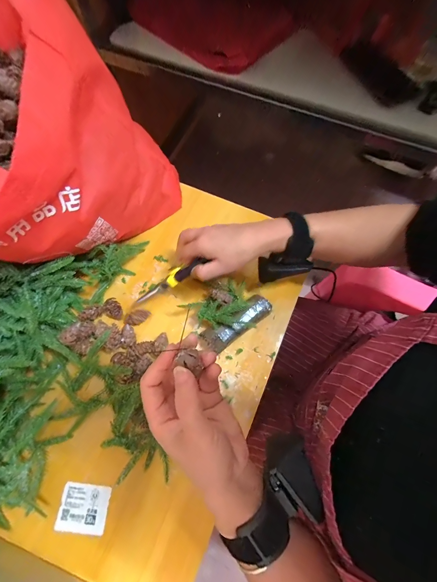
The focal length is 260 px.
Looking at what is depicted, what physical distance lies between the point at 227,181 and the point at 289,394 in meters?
0.63

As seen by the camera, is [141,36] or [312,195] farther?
[312,195]

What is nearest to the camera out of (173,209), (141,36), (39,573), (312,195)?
(39,573)

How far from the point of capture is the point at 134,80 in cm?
60.5

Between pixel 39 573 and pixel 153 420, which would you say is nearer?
pixel 153 420

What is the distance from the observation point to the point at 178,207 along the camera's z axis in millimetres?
471

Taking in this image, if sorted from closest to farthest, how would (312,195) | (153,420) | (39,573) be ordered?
(153,420), (39,573), (312,195)

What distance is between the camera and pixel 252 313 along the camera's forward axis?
37.8cm

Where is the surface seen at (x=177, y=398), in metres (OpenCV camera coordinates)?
(-0.031, 0.081, 0.195)

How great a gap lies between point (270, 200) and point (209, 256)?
1.813 ft

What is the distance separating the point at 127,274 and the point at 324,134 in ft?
1.57

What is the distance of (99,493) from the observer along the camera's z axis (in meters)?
0.32

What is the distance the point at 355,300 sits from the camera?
18.38 inches

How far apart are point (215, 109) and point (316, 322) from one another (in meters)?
0.52

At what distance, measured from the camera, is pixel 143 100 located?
64.2 centimetres

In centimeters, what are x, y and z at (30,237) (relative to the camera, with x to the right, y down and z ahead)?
(-20.1, -5.7, 27.6)

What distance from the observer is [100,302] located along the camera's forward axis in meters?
0.41

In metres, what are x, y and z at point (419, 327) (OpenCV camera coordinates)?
(0.171, 0.031, 0.220)

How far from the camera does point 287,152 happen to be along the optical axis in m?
0.62

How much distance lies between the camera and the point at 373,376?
0.22 m

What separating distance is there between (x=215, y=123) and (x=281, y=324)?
1.691 ft

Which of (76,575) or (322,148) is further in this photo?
(322,148)

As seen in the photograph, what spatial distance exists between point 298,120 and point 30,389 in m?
0.65
